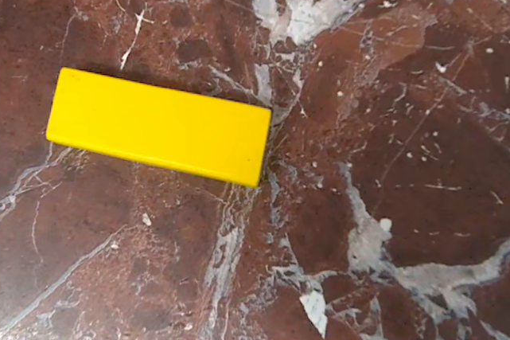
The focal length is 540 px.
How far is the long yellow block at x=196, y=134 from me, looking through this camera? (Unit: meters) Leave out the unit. 0.219
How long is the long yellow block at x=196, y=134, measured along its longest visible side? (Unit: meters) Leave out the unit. 0.090
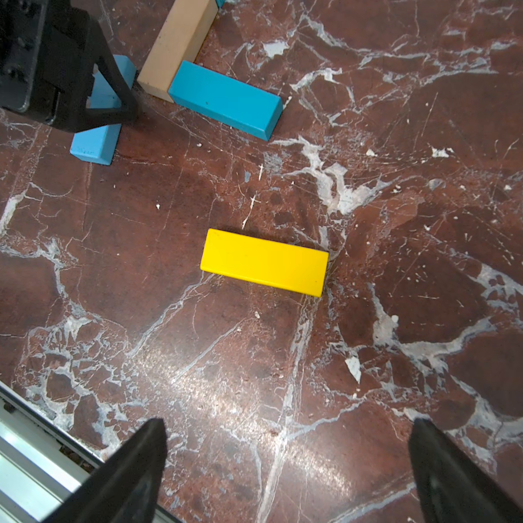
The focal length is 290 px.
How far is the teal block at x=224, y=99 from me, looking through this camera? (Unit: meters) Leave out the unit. 0.232
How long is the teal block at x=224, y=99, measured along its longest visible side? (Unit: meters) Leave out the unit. 0.094
